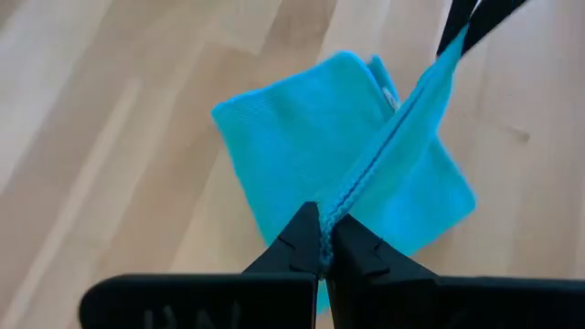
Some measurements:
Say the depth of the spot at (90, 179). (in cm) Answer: ~22.2 cm
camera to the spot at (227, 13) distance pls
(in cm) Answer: ~25.8 cm
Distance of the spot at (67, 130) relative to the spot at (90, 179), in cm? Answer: ~4.6 cm
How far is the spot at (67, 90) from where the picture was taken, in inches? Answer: ~9.4 in
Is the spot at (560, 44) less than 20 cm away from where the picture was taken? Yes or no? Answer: no
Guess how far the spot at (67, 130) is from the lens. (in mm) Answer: ~230 mm
